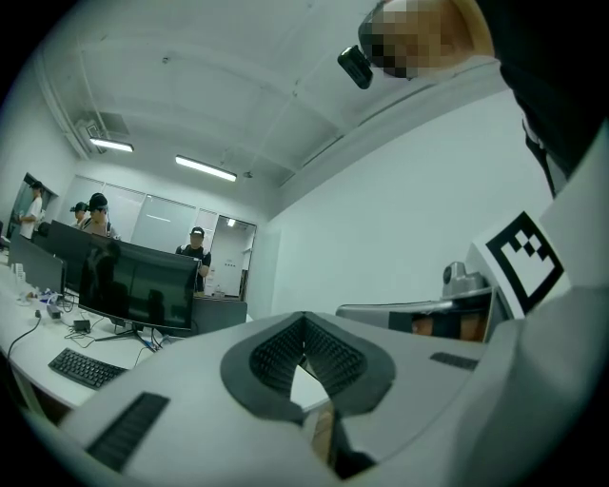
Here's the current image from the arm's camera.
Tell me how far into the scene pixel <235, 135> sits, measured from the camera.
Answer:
Approximately 221.9cm
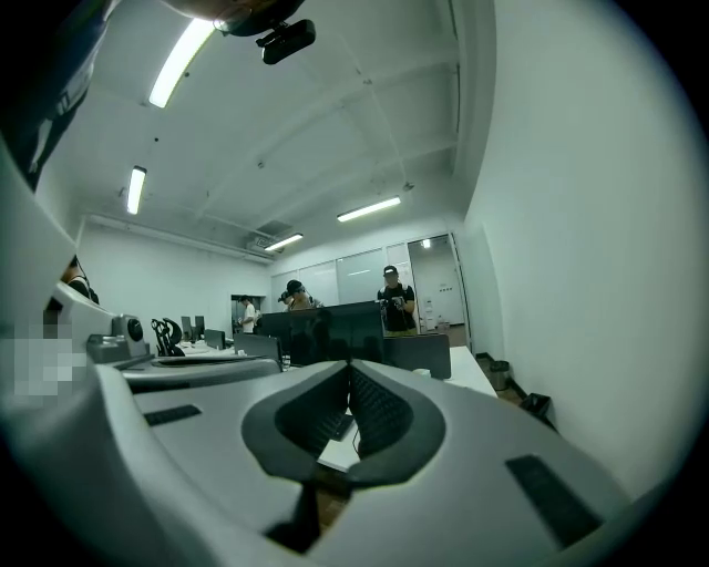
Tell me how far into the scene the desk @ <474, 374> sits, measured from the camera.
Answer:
Approximately 69.5cm
